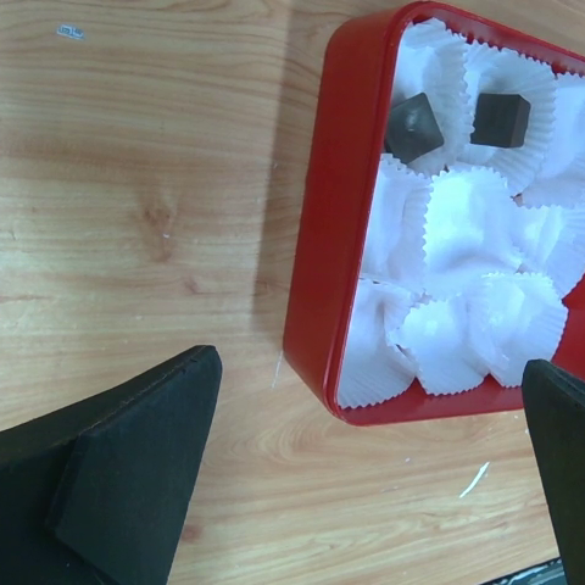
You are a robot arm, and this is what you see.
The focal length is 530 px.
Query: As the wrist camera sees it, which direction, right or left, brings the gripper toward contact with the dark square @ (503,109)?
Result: right
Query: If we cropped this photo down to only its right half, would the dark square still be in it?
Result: yes
